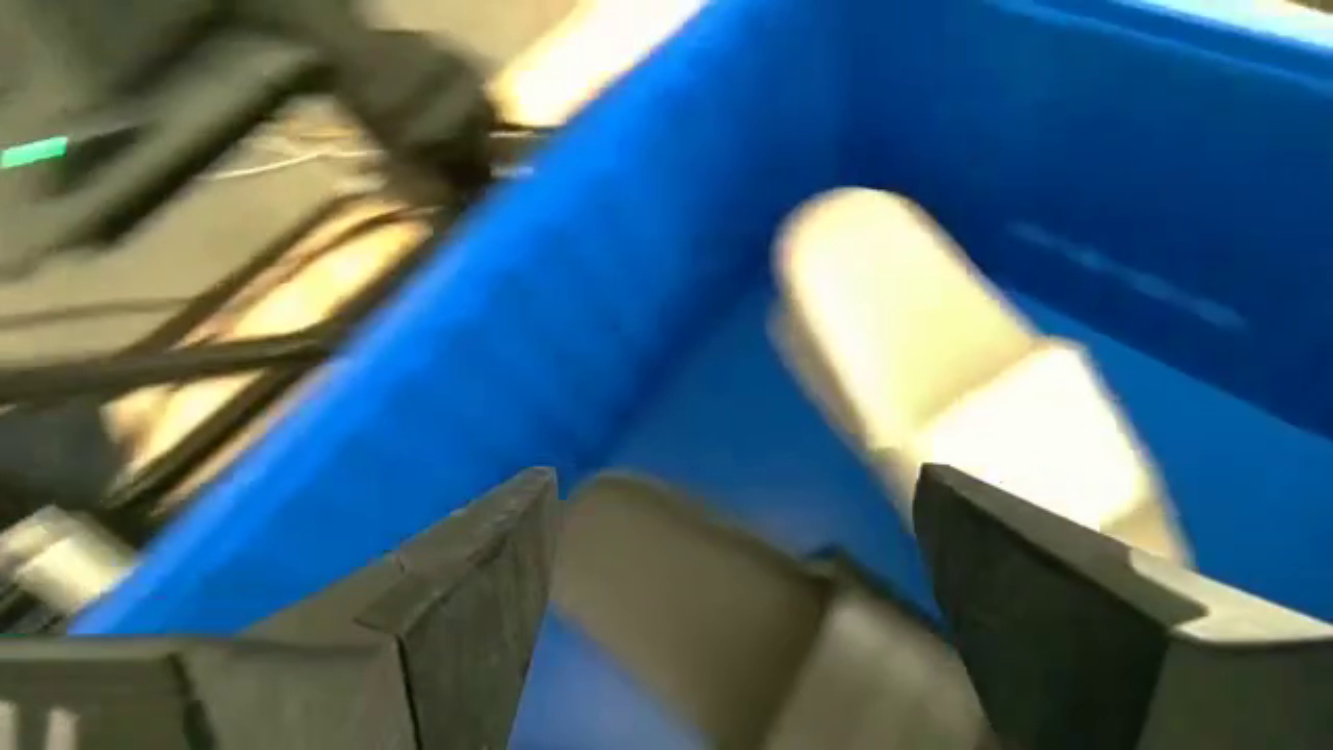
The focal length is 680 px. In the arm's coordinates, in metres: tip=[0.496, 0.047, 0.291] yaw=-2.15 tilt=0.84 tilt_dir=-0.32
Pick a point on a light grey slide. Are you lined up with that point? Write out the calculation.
Light grey slide: at (938, 357)
Going straight down, the gripper lands at: (825, 627)
Error right in the picture ≈ 0.062 m
Error up in the picture ≈ 0.104 m
Picture right, in the arm's axes = (cos(yaw), sin(yaw)) = (cos(-2.15), sin(-2.15)) = (-0.547, -0.837)
Picture up, in the arm's axes = (-sin(yaw), cos(yaw)) = (0.837, -0.547)
Move = error right × picture right + error up × picture up = 0.062 × (-0.547, -0.837) + 0.104 × (0.837, -0.547) = (0.053, -0.109) m
Goal = tip + move = (0.496, 0.047) + (0.053, -0.109) = (0.549, -0.062) m
Length of the move = √(0.053² + (-0.109)²) = 0.121 m
Lined up (within 0.02 m)? 0.121 ≥ 0.02, so no
